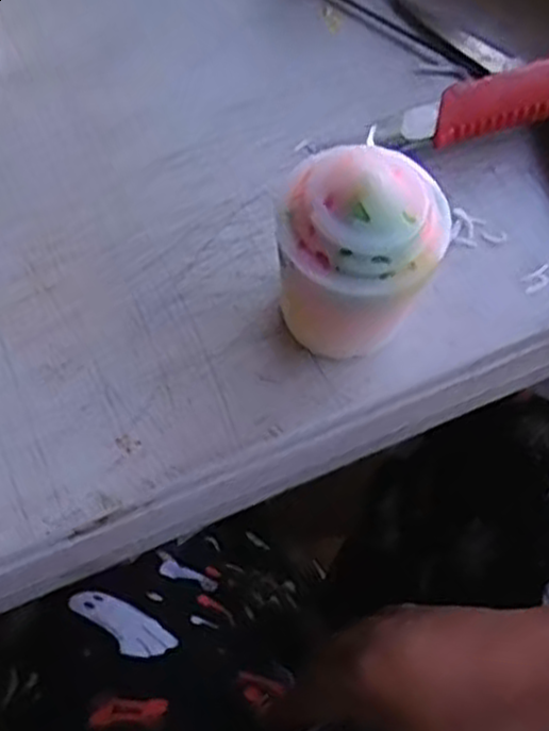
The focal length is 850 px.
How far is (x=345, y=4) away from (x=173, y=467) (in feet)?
0.826

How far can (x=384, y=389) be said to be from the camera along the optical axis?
328mm

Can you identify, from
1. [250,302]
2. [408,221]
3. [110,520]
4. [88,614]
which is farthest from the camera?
[88,614]

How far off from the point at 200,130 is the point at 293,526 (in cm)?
50.6

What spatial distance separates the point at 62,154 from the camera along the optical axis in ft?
1.242

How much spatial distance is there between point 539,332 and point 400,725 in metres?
0.168

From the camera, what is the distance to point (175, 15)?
421 mm

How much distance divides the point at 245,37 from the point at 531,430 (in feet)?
0.892

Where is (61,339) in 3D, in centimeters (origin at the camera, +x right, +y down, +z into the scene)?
(-8.3, -1.0, 33.2)

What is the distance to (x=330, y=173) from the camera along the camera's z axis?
0.908 feet

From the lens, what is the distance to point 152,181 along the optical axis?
0.371m

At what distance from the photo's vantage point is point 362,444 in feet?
1.109

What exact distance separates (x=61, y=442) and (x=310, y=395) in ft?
0.311

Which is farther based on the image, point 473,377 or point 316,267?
point 473,377

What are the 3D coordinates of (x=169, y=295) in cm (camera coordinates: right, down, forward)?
(-4.2, -2.8, 34.2)

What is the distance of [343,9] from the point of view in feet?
1.391

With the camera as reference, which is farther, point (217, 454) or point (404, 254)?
point (217, 454)

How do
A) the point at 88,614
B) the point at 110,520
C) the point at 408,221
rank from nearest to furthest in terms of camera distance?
the point at 408,221 < the point at 110,520 < the point at 88,614

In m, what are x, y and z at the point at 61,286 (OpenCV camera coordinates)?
(-0.086, -0.031, 0.344)

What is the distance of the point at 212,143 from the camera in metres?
0.382

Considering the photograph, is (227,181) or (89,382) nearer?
(89,382)

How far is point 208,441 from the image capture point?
313mm
